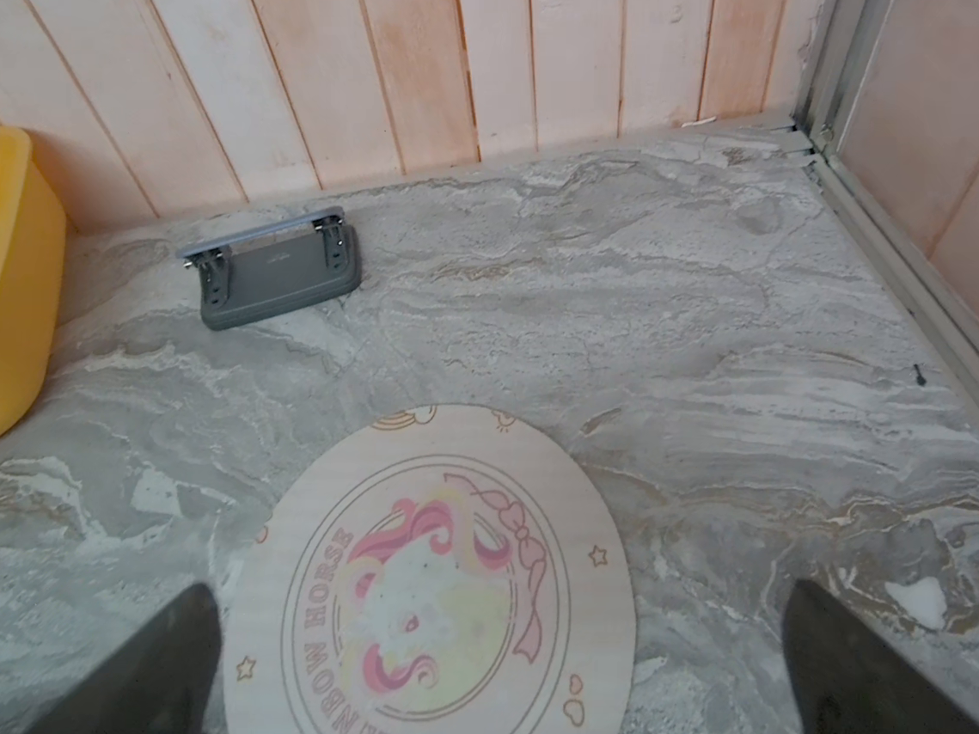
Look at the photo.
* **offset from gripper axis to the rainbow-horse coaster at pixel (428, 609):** 4 cm to the left, then 15 cm down
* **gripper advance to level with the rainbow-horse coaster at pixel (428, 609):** 11 cm
